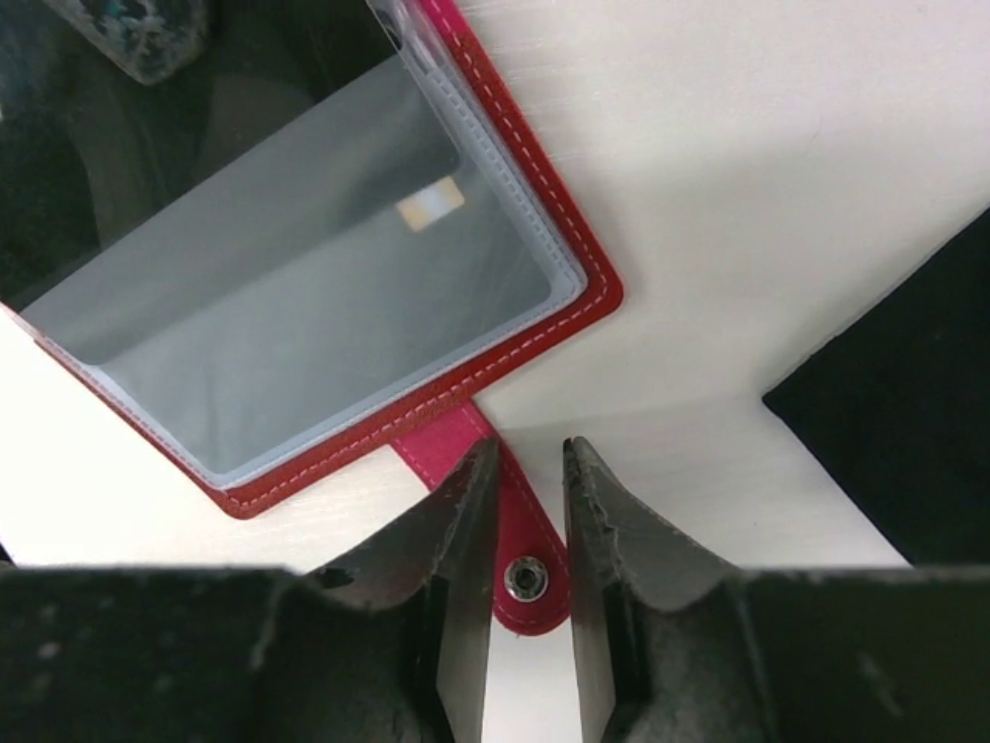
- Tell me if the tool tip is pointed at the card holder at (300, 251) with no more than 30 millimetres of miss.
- No.
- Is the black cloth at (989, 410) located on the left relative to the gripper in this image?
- No.
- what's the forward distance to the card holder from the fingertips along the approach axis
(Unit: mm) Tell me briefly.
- Something like 11 millimetres.
